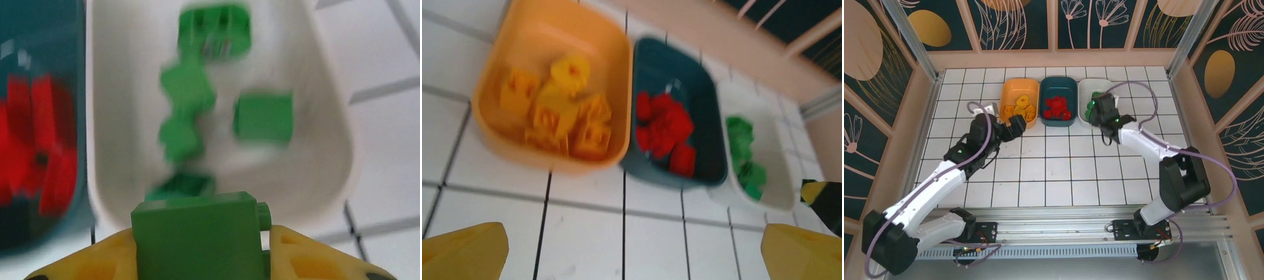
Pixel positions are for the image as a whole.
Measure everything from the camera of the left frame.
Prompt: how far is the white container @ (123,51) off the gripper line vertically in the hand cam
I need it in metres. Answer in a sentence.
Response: Aligning the fingers with the white container @ (123,51), as seen in the wrist camera, takes a vertical move of 0.035 m up.

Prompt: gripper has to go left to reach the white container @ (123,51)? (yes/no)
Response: yes

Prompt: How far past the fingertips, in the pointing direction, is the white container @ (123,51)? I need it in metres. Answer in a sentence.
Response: The approach depth from the fingertips to the white container @ (123,51) is about 0.199 m.

